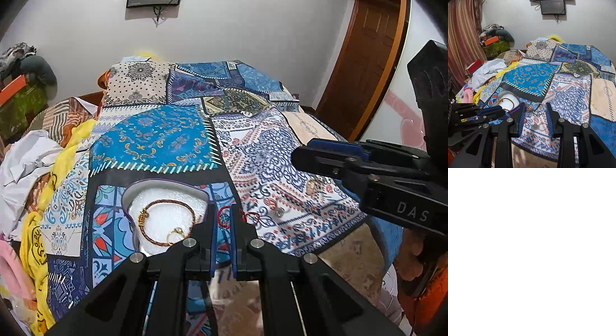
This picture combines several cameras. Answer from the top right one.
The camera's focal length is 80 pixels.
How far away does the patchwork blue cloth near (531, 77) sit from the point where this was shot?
The depth is 35.2cm.
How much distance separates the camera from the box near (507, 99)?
Estimated at 25.9cm.
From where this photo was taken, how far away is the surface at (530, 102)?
The surface at (530, 102) sits about 26.7cm away.
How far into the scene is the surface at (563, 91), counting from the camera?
About 24.8cm.
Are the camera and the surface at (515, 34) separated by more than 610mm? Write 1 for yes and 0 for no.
1
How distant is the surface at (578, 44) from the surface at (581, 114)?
I'd say 141.6cm.
